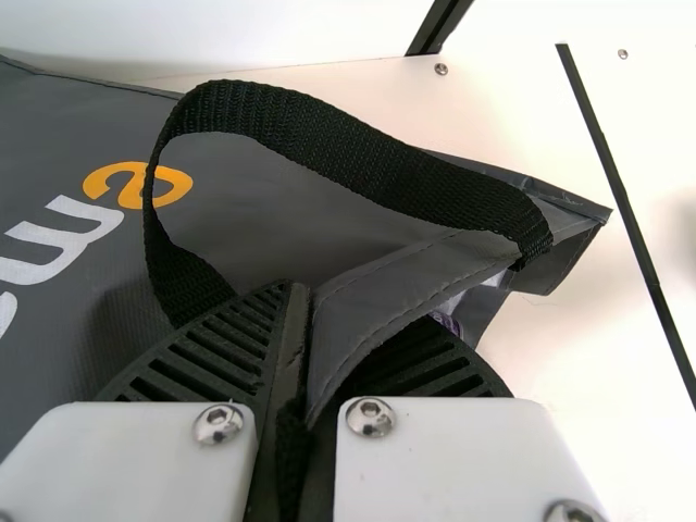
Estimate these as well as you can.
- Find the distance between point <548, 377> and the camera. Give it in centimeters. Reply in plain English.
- 39.2 cm or so.
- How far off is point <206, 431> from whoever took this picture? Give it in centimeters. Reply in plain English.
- 6.9 cm or so.
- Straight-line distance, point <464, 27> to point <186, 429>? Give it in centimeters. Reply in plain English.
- Best guess: 44.7 cm.
